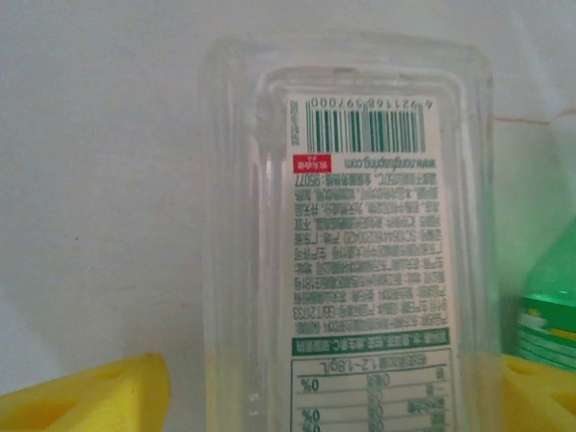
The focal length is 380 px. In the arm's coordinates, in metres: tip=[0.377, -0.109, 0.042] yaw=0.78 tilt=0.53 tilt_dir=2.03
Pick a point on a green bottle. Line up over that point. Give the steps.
Green bottle: pixel (568, 312)
Where the gripper would land: (315, 371)
Error right in the picture: about 0.054 m
Error up in the picture: about 0.015 m
Picture right, in the arm's axes = (cos(yaw), sin(yaw)) = (cos(0.78), sin(0.78)) = (0.711, 0.703)
Picture up, in the arm's axes = (-sin(yaw), cos(yaw)) = (-0.703, 0.711)
Move = error right * picture right + error up * picture up = 0.054 * (0.711, 0.703) + 0.015 * (-0.703, 0.711) = (0.028, 0.049) m
New position = tip + move = (0.377, -0.109) + (0.028, 0.049) = (0.405, -0.060) m
Distance to move = sqrt(0.028^2 + 0.049^2) = 0.056 m
Lined up before moving (within 0.02 m)? 0.056 >= 0.02, so no
